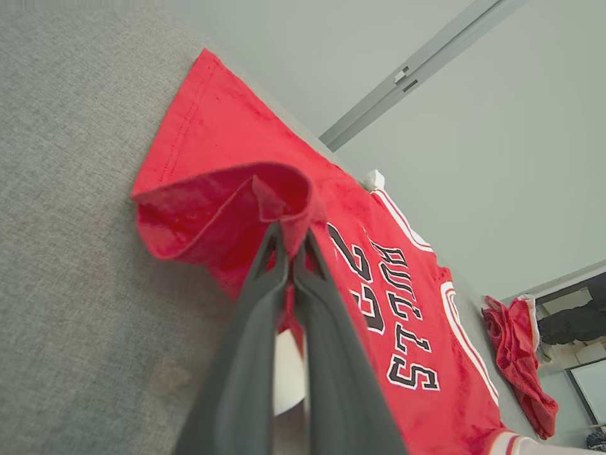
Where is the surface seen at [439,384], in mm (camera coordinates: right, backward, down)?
(114, -270, 132)

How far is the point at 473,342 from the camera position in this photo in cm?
43.4

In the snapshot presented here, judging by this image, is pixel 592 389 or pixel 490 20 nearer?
pixel 490 20

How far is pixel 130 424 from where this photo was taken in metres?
0.112

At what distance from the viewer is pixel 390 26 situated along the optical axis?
584 millimetres

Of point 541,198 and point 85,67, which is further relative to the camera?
point 541,198

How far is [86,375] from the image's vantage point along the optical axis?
0.107 meters

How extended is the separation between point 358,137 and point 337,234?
53.9 cm

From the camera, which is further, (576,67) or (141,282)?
(576,67)

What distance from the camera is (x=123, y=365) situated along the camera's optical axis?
117mm

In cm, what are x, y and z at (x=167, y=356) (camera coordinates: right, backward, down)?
(-5.9, -13.1, 5.6)

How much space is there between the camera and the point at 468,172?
823 millimetres

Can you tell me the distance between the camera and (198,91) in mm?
232

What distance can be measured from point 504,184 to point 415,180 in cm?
23.8

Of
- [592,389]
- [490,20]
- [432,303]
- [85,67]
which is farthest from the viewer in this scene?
[592,389]

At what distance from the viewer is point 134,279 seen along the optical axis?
0.436 ft

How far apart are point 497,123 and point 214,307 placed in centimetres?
80.6

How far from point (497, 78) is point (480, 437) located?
0.677 m

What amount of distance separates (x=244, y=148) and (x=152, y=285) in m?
0.136

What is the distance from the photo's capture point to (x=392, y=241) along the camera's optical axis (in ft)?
1.177

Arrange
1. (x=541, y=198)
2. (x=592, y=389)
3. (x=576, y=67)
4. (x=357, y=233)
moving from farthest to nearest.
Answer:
(x=592, y=389), (x=541, y=198), (x=576, y=67), (x=357, y=233)

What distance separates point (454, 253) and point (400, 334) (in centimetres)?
86.9

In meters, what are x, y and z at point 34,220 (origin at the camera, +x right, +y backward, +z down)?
(-0.109, -0.113, -0.003)
